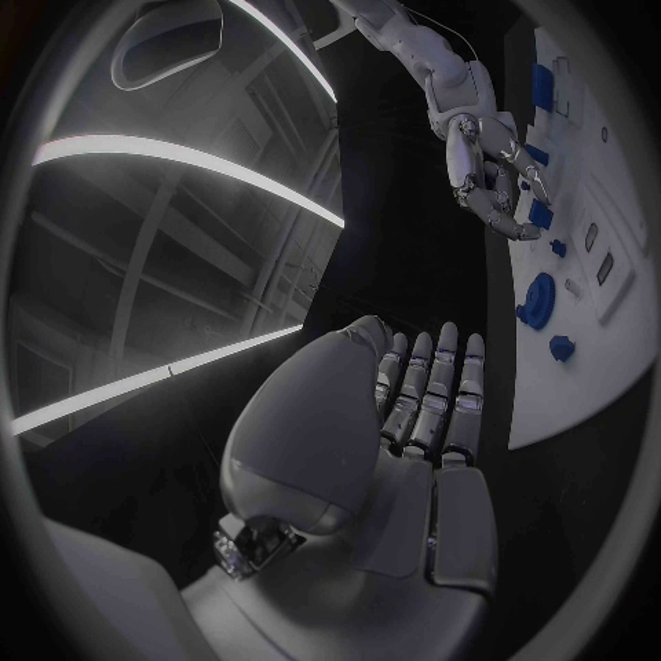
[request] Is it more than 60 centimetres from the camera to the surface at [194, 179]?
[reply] Yes.
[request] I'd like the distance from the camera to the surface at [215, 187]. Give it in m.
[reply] 1.749 metres.
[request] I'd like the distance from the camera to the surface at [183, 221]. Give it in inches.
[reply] 58.6 inches.
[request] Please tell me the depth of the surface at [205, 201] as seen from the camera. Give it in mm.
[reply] 1713 millimetres.
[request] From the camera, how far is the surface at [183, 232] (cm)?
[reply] 152.4 centimetres.
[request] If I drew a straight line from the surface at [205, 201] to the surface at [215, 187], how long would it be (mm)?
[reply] 182 millimetres.
